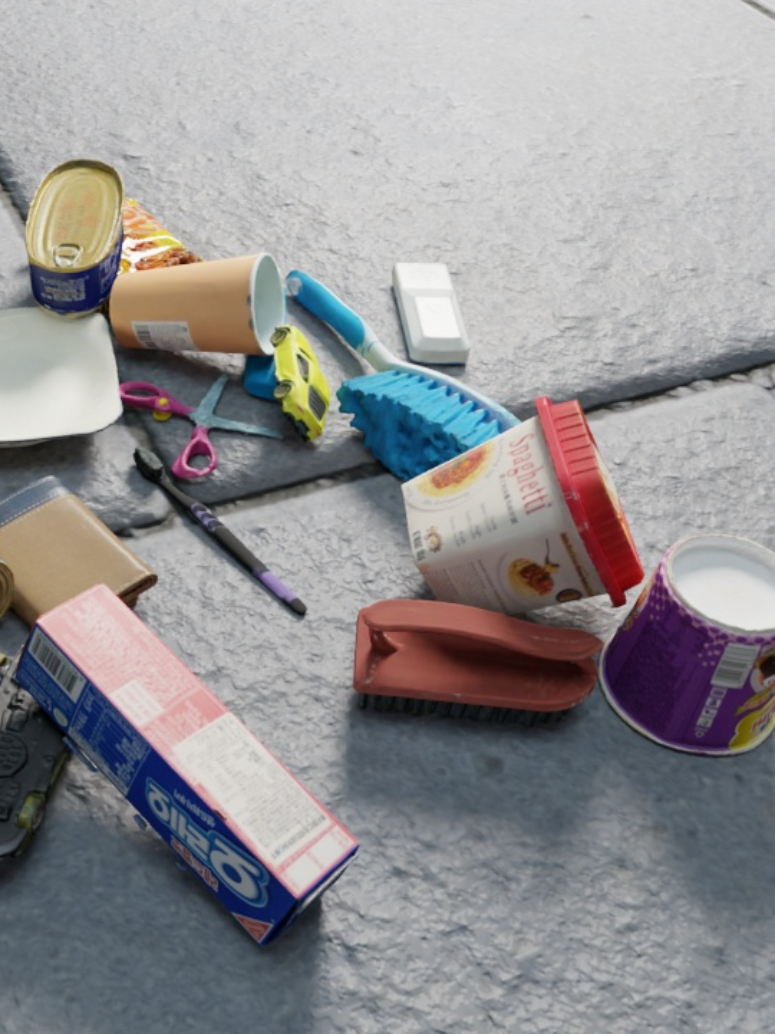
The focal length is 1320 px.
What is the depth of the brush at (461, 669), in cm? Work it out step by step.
Edges: (354, 651), (597, 674)
Real span across the line of sight ~ 14.7 cm
Apparent span = sqrt((597 - 354)**2 + (674 - 651)**2) = 244 px
Distance from the camera = focal length * real span / apparent span = 1320 * 14.7 / 244 = 79.5 cm
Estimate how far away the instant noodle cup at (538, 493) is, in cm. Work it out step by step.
Edges: (403, 502), (621, 503)
Real span across the line of sight ~ 13.9 cm
Apparent span = sqrt((621 - 403)**2 + (503 - 502)**2) = 218 px
Distance from the camera = focal length * real span / apparent span = 1320 * 13.9 / 218 = 84.2 cm
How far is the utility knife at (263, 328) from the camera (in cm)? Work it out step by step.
Edges: (271, 256), (255, 397)
Real span across the line of sight ~ 11.6 cm
Apparent span = sqrt((271 - 255)**2 + (397 - 256)**2) = 142 px
Distance from the camera = focal length * real span / apparent span = 1320 * 11.6 / 142 = 107.8 cm
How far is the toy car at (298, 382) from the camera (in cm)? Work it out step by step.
Edges: (275, 328), (321, 435)
Real span across the line of sight ~ 8.7 cm
Apparent span = sqrt((321 - 275)**2 + (435 - 328)**2) = 116 px
Distance from the camera = focal length * real span / apparent span = 1320 * 8.7 / 116 = 99.0 cm
